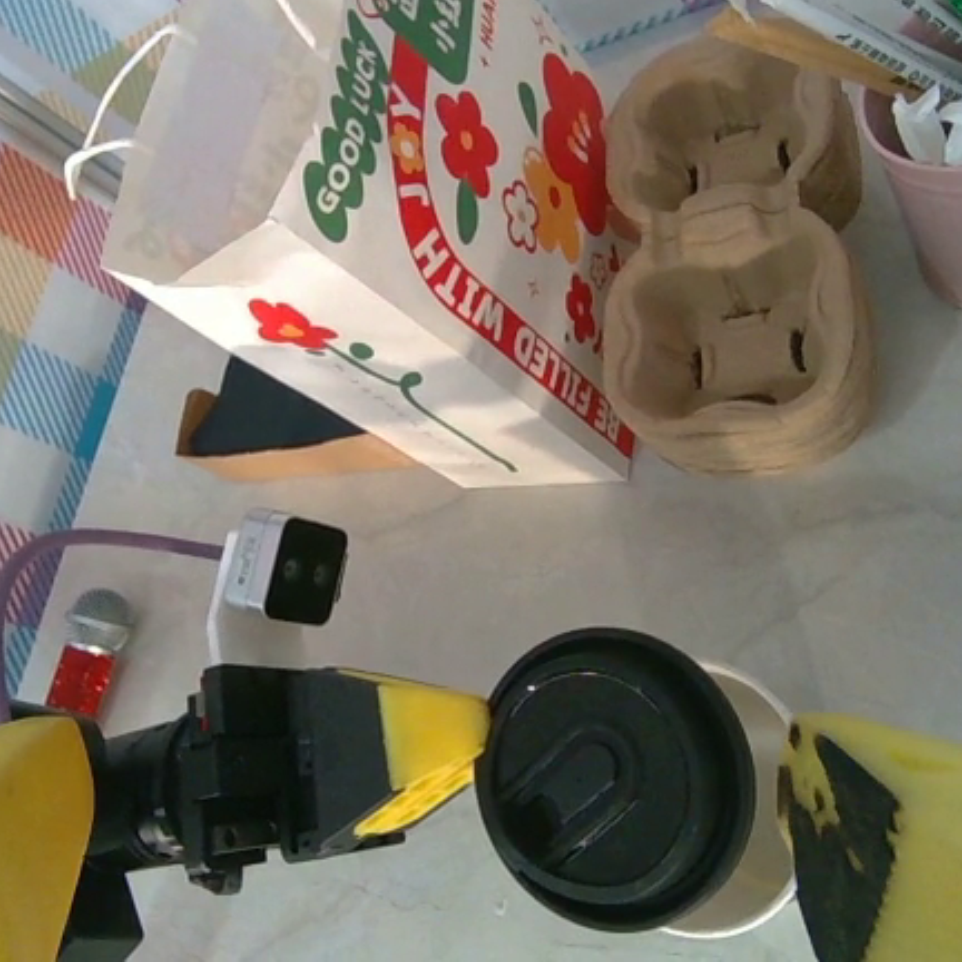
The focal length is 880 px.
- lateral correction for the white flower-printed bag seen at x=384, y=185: Left
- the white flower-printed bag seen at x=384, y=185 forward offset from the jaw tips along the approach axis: 26.2 cm
